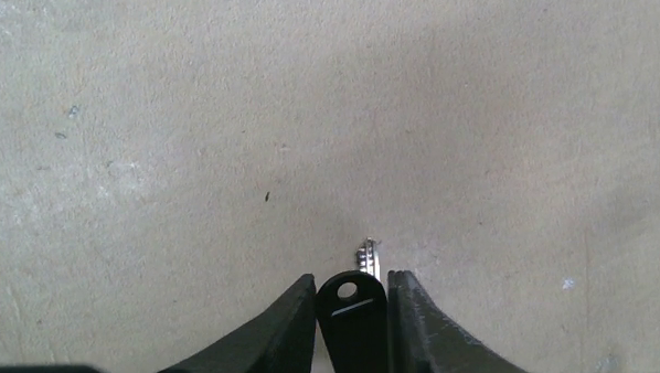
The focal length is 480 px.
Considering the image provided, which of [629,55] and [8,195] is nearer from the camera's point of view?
[8,195]

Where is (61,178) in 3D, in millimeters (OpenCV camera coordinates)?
(-81, -2, 154)

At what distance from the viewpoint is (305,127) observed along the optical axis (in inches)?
6.46

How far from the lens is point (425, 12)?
0.550 feet

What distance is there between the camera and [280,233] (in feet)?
0.543

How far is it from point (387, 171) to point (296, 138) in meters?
0.034

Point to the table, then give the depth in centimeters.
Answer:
(241,97), 16.0 centimeters

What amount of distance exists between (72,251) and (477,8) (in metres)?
0.160

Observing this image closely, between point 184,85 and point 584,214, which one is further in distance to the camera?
point 584,214

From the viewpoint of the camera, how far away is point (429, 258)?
0.174 meters

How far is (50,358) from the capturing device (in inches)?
6.19

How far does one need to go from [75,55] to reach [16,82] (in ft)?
0.059

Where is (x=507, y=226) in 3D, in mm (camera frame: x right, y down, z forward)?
(69, 16, 178)

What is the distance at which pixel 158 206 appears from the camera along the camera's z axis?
0.159 m

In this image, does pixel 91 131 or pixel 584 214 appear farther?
pixel 584 214

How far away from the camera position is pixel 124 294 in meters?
0.159

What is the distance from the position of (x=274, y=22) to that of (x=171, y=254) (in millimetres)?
83

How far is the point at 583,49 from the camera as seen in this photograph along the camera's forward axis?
0.178 meters
